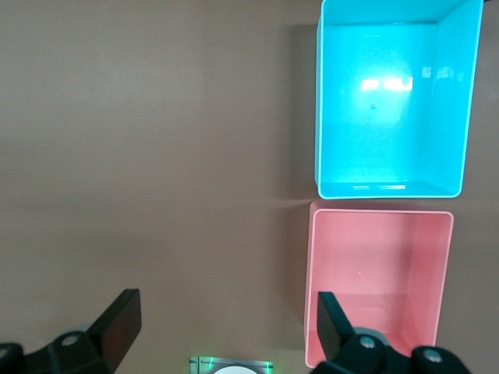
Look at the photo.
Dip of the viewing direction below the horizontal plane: 79 degrees
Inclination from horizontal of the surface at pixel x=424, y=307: 80 degrees
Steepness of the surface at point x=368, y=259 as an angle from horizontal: 0 degrees
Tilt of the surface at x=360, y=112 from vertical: 90 degrees
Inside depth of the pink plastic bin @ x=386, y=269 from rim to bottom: 3.1 inches
